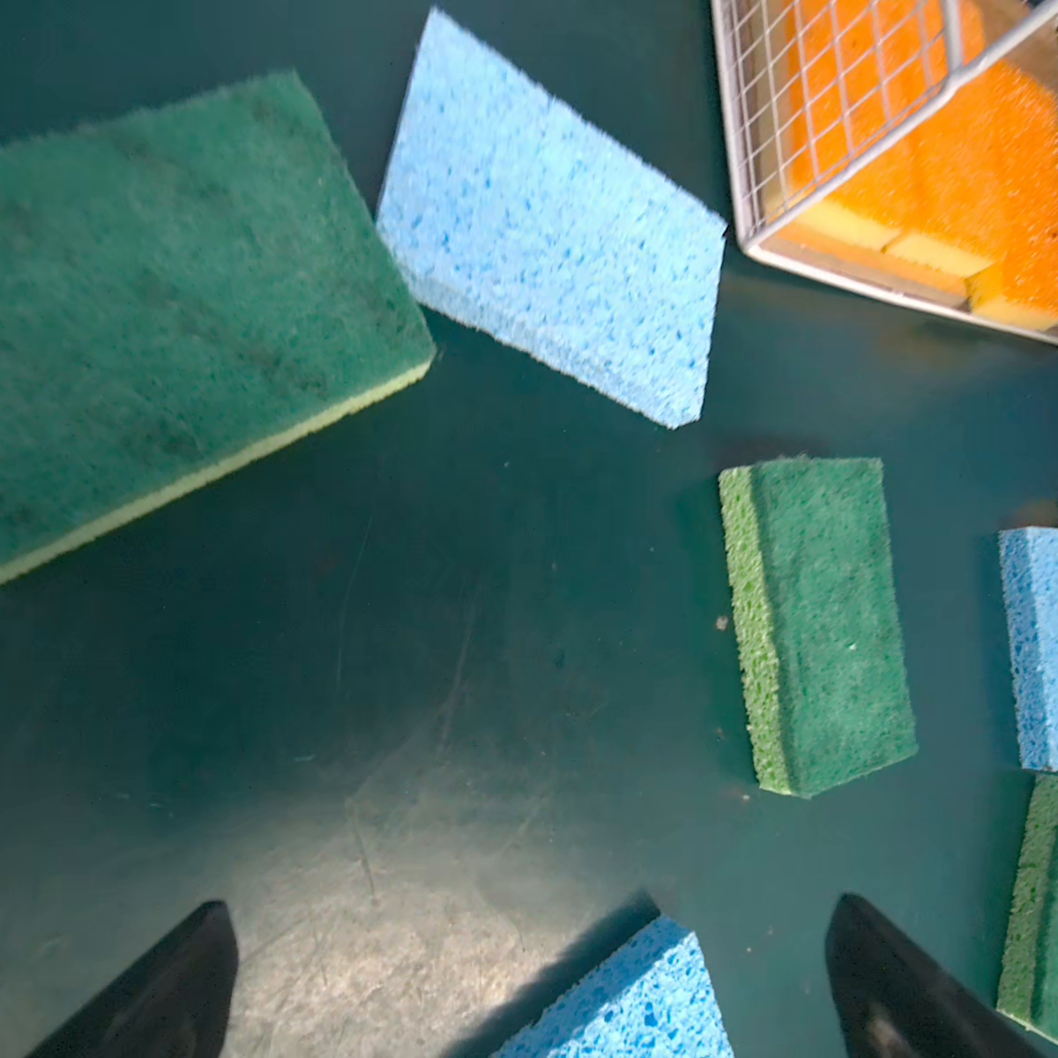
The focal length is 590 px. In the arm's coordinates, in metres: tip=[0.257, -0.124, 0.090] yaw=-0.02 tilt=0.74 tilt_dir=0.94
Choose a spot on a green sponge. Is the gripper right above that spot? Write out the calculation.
Green sponge: at (74, 317)
Where the gripper would land: (402, 789)
Gap right in the image ~ -0.076 m
Gap up in the image ~ 0.101 m
Image right, in the arm's axes = (cos(yaw), sin(yaw)) = (cos(-0.02), sin(-0.02)) = (1.000, -0.020)
Image up, in the arm's axes = (-sin(yaw), cos(yaw)) = (0.020, 1.000)
Move = gap right * image right + gap up * image up = -0.076 * (1.000, -0.020) + 0.101 * (0.020, 1.000) = (-0.074, 0.103) m
Goal = tip + move = (0.257, -0.124) + (-0.074, 0.103) = (0.183, -0.021) m
Distance to move = sqrt((-0.074)**2 + 0.103**2) = 0.127 m
Lined up (within 0.02 m)? 0.127 >= 0.02, so no
